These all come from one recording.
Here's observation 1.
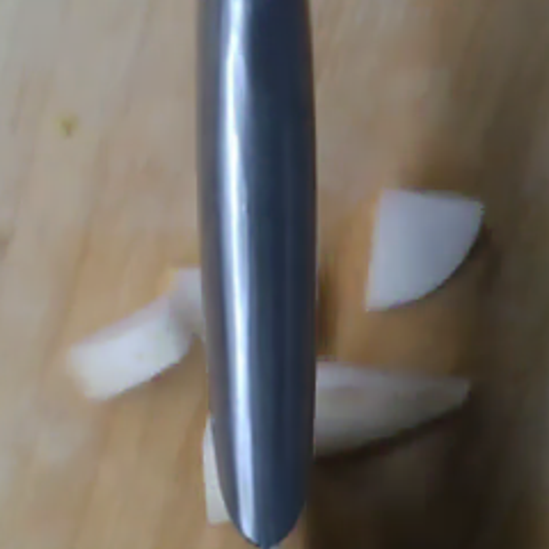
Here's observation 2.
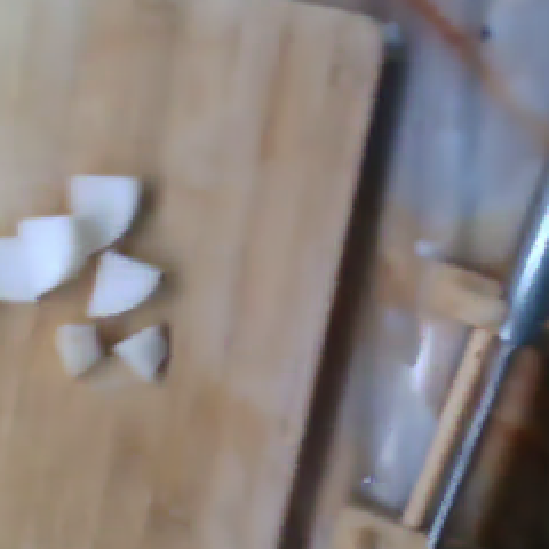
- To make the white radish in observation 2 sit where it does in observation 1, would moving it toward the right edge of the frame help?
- yes
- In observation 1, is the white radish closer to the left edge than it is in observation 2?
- no
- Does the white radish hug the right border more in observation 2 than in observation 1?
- no
